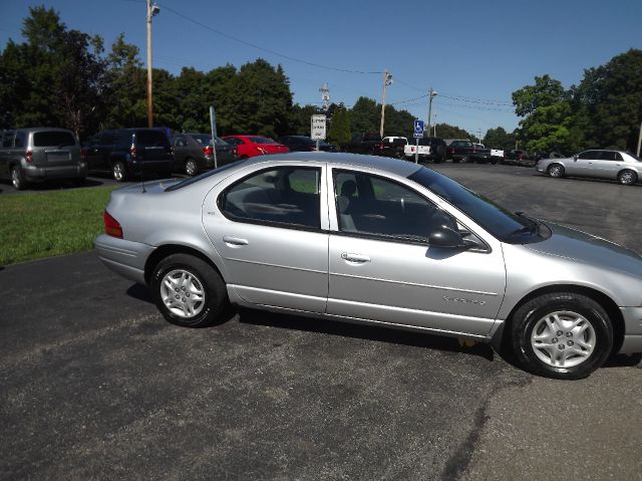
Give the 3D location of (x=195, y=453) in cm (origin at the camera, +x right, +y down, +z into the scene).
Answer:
(-66, 112, 268)

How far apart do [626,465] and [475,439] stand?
0.75 metres

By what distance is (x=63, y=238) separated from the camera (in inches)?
301

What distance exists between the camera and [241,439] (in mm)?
2805

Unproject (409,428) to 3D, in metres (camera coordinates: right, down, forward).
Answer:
(0.51, 1.09, 2.95)

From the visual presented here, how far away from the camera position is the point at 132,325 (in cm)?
437

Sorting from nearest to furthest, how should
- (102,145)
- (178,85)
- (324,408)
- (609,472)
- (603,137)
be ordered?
(609,472), (324,408), (102,145), (178,85), (603,137)

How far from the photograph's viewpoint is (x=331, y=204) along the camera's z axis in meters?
3.86

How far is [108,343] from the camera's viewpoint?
3.98 m

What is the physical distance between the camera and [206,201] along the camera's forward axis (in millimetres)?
4172

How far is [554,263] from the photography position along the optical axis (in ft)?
11.3

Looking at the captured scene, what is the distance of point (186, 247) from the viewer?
420 cm

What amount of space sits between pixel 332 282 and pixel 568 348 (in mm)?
1704

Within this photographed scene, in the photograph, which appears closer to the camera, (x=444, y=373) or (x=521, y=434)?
(x=521, y=434)

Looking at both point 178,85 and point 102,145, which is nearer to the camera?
point 102,145

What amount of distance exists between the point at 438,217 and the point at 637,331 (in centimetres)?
153

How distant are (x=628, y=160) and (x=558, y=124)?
161 feet

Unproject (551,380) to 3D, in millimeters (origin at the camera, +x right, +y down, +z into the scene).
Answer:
(1618, 980, 3568)

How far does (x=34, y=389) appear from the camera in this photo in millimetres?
3279

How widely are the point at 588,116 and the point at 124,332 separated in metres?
81.3

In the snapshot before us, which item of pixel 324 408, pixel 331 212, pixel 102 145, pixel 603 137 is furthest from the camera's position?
pixel 603 137

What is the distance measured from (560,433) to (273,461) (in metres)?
1.65

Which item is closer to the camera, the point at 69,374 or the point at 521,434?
the point at 521,434
